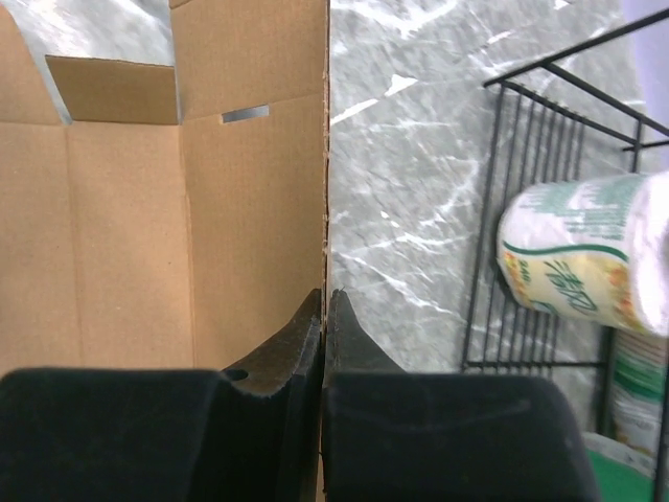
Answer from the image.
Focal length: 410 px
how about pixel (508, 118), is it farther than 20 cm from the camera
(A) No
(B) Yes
B

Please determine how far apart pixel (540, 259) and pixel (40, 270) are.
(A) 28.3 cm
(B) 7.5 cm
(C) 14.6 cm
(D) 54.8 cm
A

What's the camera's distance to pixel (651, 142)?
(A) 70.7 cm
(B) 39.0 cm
B

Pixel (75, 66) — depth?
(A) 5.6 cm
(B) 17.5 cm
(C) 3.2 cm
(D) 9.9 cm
B

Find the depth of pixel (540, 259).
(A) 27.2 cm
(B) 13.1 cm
A

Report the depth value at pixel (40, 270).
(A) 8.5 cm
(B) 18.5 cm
B

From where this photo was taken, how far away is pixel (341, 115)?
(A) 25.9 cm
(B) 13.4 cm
A

